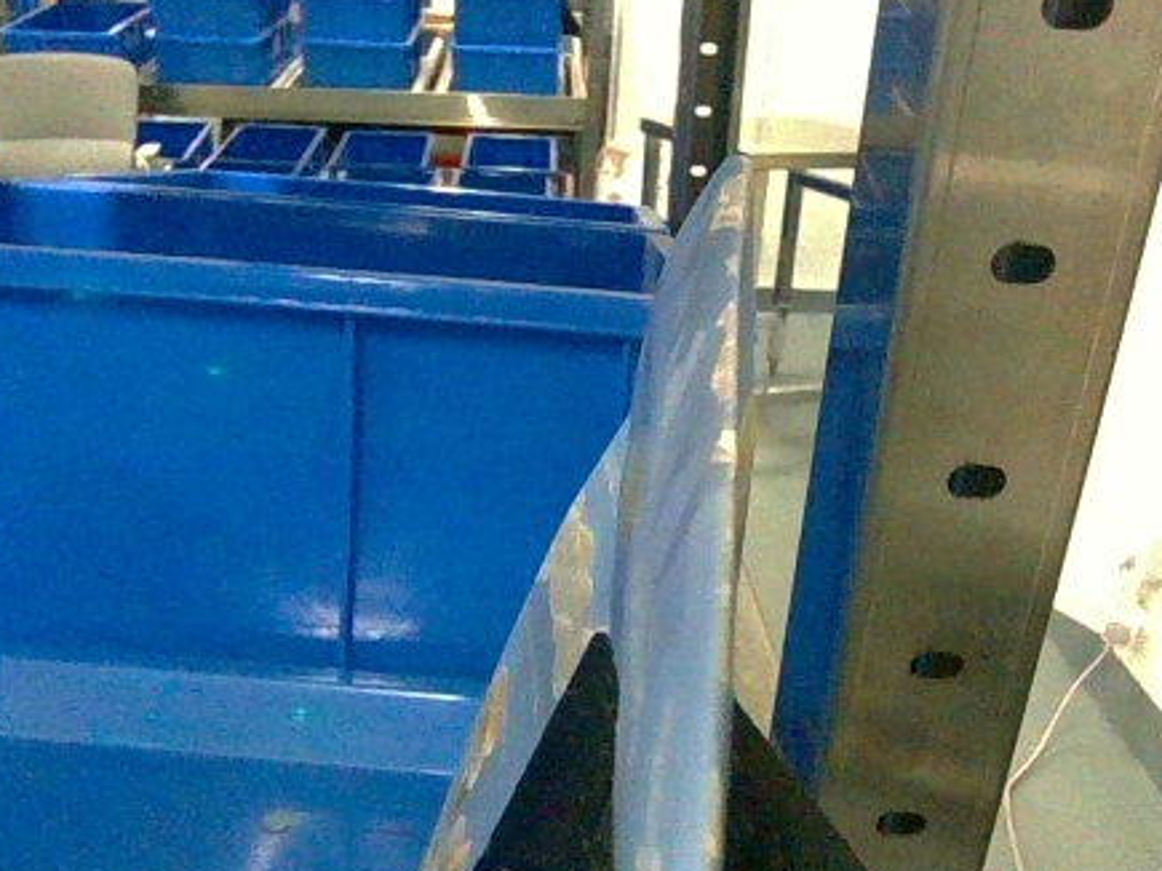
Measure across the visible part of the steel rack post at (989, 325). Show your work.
Real size: about 4.8 cm
Edges: (895, 301), (1112, 356)
Apparent size = sqrt((1112 - 895)^2 + (356 - 301)^2) = 224 px
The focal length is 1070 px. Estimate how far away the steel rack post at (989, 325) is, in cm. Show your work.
Depth = focal length * real size / apparent size = 1070 * 4.8 / 224 = 22.9 cm
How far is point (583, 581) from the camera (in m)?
0.138
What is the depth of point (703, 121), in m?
0.836
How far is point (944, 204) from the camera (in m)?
0.210
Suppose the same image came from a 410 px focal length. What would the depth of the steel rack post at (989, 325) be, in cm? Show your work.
Depth = focal length * real size / apparent size = 410 * 4.8 / 224 = 8.8 cm
